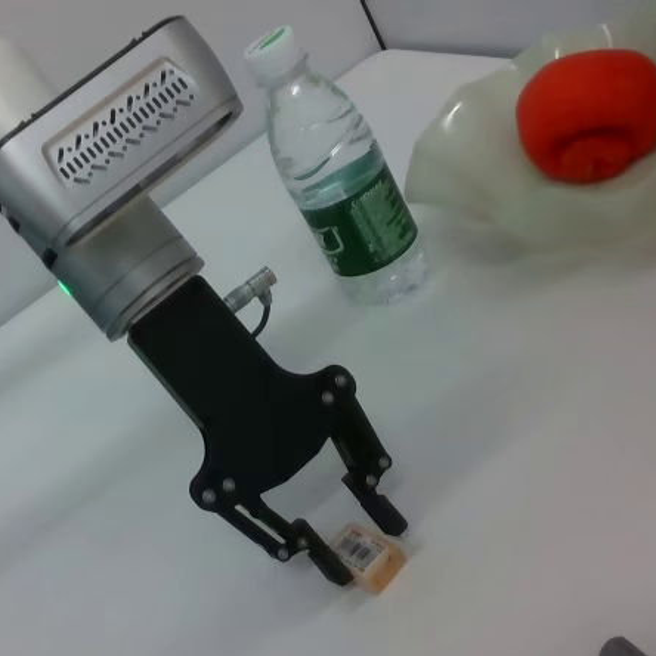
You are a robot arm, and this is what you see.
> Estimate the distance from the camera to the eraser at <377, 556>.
Approximately 403 millimeters.
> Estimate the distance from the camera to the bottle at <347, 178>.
Approximately 532 millimeters.
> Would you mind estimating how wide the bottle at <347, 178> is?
The bottle at <347, 178>: about 60 millimeters.
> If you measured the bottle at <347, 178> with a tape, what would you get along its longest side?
Roughly 181 millimeters at its longest.
